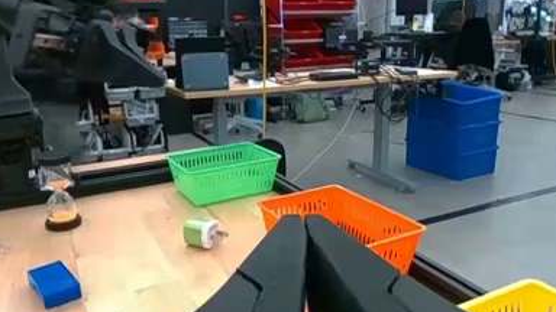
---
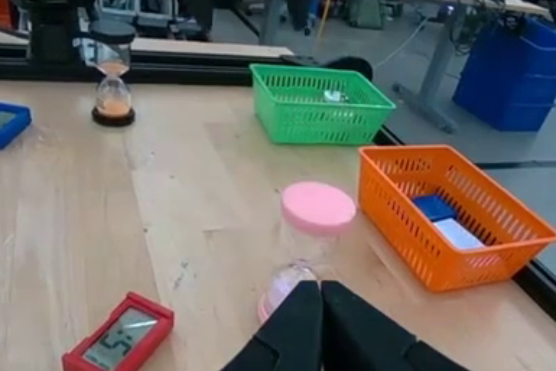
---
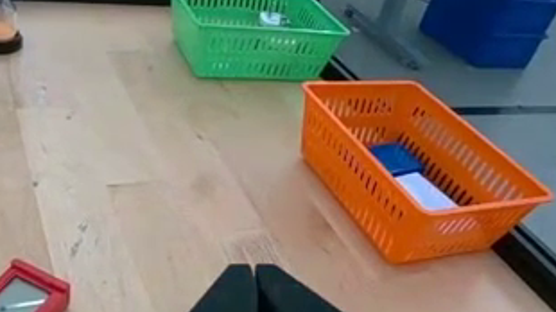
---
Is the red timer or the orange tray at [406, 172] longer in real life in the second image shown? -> the orange tray
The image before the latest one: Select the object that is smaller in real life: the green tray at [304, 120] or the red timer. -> the red timer
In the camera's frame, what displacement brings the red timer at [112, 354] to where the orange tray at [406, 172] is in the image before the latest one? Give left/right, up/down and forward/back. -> 22.1 centimetres right, then 12.4 centimetres up, then 19.8 centimetres forward
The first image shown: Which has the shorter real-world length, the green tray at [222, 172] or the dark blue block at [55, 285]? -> the dark blue block
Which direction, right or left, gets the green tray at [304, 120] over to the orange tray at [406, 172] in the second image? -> right
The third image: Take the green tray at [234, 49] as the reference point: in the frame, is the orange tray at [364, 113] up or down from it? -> down
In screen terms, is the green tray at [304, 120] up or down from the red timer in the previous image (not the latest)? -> up
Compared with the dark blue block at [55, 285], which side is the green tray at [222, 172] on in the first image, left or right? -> right
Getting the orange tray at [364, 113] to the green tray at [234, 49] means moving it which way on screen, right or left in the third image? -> left
